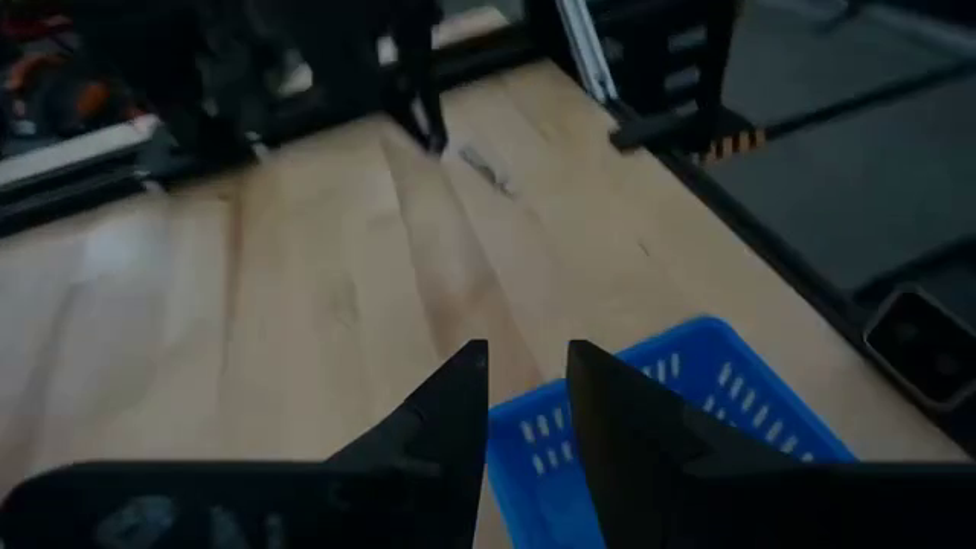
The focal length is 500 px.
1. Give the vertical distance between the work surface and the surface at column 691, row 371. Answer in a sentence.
Its height is 1.3 inches.
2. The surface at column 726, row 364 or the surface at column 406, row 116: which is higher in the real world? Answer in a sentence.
It's the surface at column 406, row 116.
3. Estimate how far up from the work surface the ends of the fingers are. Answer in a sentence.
The drop is 5.5 inches.
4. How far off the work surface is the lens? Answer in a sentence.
The camera is at 9.2 inches.
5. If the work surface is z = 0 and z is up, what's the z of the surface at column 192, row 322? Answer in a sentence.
It's 0.0 inches up.
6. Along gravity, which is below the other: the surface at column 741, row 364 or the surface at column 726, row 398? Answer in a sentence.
It's the surface at column 726, row 398.
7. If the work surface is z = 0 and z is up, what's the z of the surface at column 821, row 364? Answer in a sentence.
Its height is 0.0 inches.
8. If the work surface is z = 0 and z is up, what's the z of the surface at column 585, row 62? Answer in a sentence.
It's 0.9 inches up.
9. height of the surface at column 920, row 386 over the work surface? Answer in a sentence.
It's 0.6 inches up.
